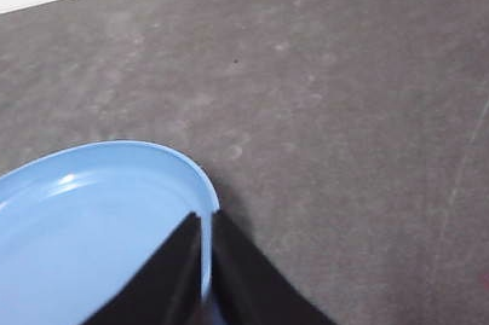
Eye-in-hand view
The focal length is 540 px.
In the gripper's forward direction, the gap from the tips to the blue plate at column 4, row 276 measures 0.154m.
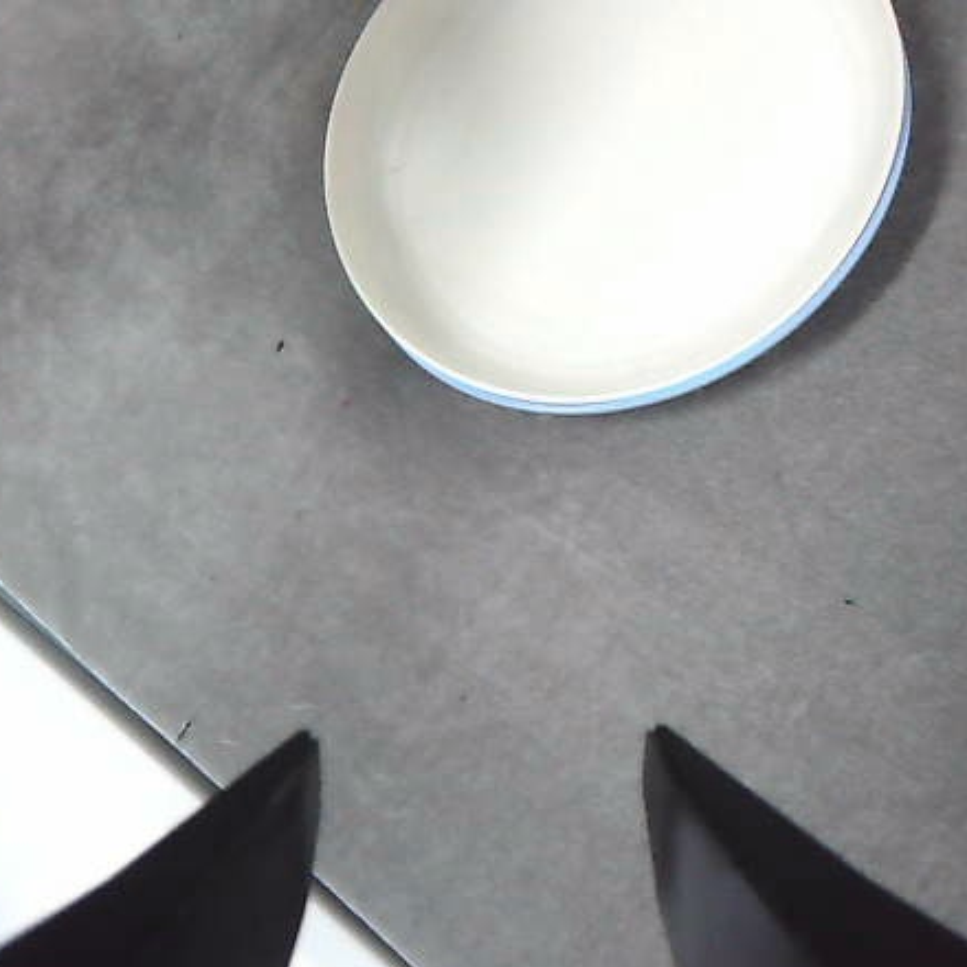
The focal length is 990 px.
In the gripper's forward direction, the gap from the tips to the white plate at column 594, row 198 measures 0.282m.
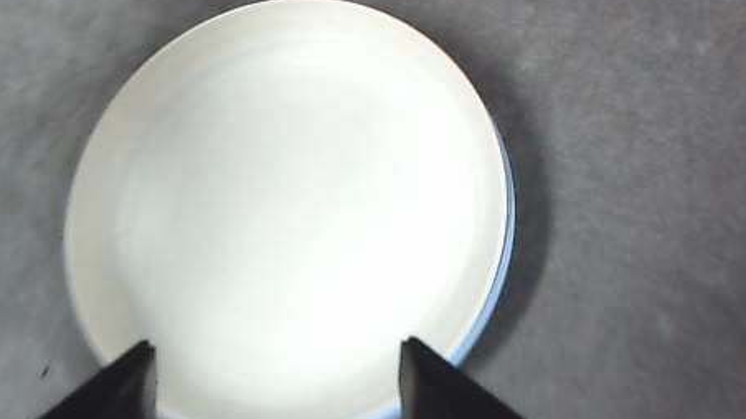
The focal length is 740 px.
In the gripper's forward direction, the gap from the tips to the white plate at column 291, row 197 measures 0.223m.
